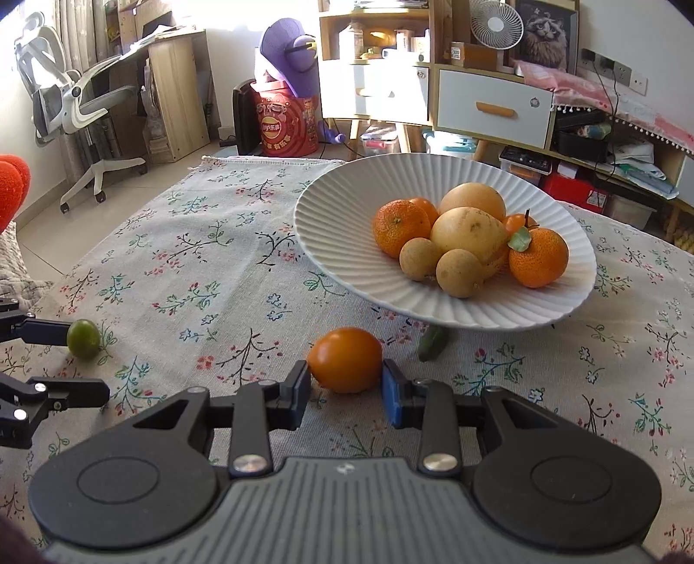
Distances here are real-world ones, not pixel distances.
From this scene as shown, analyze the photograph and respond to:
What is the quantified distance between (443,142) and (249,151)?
797 millimetres

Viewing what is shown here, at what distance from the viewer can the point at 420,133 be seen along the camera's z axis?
42.80 inches

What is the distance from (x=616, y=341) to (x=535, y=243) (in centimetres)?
9.7

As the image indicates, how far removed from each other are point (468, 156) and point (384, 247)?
99.2 cm

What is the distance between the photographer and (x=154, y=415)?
0.07 m

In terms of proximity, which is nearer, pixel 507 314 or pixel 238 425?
pixel 238 425

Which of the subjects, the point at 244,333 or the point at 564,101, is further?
the point at 564,101

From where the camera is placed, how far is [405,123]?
96.9 cm

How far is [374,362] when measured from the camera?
140 millimetres

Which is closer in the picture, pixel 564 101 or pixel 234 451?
pixel 234 451

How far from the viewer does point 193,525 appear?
0.04 m

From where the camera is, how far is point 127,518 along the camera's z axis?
3.2cm

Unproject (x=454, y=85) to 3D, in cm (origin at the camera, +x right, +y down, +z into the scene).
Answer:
(33.8, -64.1, 79.8)

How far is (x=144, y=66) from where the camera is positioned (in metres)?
1.08

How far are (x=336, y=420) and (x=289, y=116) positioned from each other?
4.173 feet

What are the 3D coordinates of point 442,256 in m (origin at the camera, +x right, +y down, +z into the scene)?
(0.056, -0.022, 0.178)

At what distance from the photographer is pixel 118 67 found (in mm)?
1181

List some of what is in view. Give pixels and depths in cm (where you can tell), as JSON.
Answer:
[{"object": "flowered tablecloth", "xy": [195, 260], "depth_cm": 24.5}, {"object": "green leaf", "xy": [431, 342], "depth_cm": 17.5}, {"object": "orange fruit", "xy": [347, 359], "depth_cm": 13.7}, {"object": "office chair", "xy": [73, 108]}, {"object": "white ribbed plate", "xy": [329, 226], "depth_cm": 20.9}]
